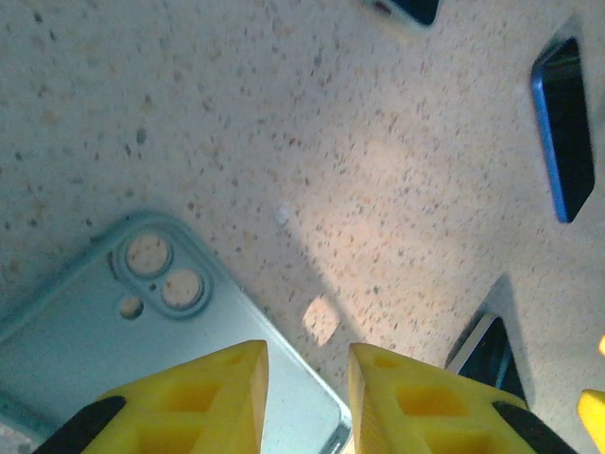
How much must you move, and which ways, to put your fingers on the phone located at [558, 82], in cm? right 19.5, up 4.4, forward 24.2
For alignment with the pale teal case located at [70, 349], what lateral step should the arm take, in cm? left 7.5
Quick check: fingertips to the pale teal case, along the approach axis, how far, in cm? Number only. 1.6
